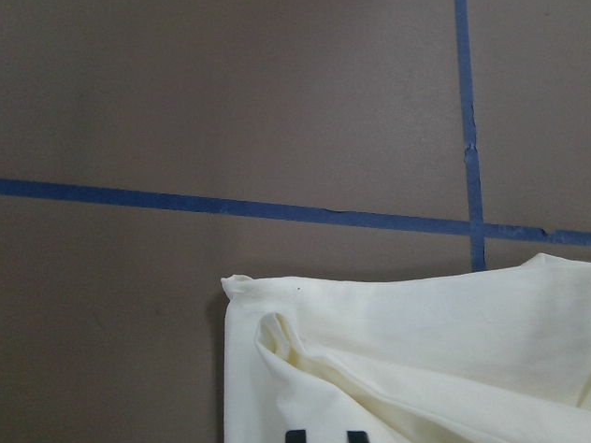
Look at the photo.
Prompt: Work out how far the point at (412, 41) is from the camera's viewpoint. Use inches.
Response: Estimated at 12.7 in.

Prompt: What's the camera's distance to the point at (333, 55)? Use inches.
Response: Roughly 12.2 in.

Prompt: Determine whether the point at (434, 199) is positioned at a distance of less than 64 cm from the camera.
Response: yes

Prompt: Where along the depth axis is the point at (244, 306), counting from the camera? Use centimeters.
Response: About 24.7 cm from the camera.

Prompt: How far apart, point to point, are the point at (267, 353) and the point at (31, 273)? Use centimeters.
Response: Straight line: 14.2 cm.

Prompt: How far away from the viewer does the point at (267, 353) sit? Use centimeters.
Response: Roughly 23.7 cm from the viewpoint.

